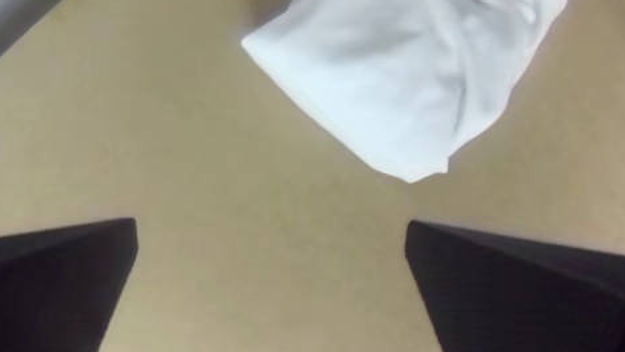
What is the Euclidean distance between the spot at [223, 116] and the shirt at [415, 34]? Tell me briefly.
Estimated: 6.1 inches.
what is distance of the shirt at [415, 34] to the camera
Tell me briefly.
Estimated at 12.4 inches.
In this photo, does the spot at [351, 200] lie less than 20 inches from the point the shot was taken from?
Yes.
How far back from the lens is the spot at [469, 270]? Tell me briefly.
About 3.3 inches from the camera.
